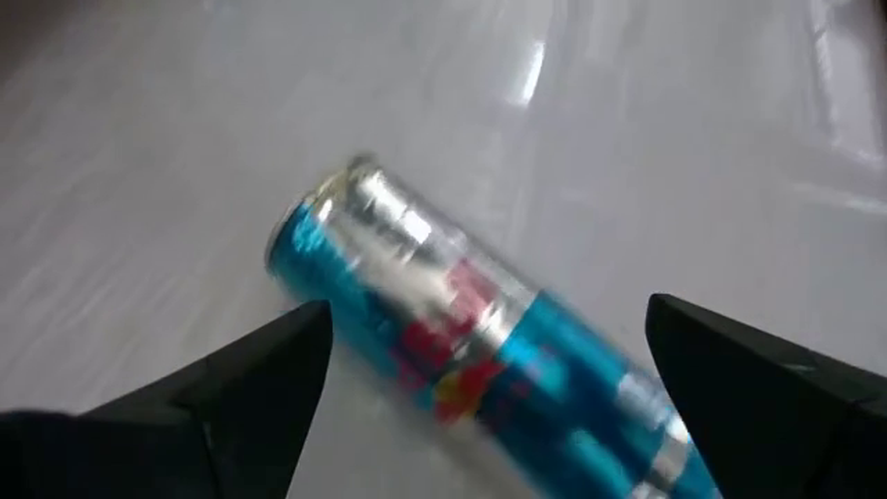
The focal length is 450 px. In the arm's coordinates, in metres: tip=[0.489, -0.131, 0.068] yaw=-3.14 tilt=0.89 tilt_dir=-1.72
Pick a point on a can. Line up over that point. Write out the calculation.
Can: at (471, 345)
Going straight down, the gripper lands at: (471, 342)
Error right in the picture ≈ 0.000 m
Error up in the picture ≈ -0.001 m
Picture right, in the arm's axes = (cos(yaw), sin(yaw)) = (cos(-3.14), sin(-3.14)) = (-1.000, -0.002)
Picture up, in the arm's axes = (-sin(yaw), cos(yaw)) = (0.002, -1.000)
Move = error right × picture right + error up × picture up = 0.000 × (-1.000, -0.002) + (-0.001) × (0.002, -1.000) = (0.000, 0.001) m
Target = tip + move = (0.489, -0.131) + (0.000, 0.001) = (0.489, -0.130) m
Distance to move = √(0.000² + 0.001²) = 0.001 m
Lined up already (within 0.02 m)? 0.001 < 0.02, so yes
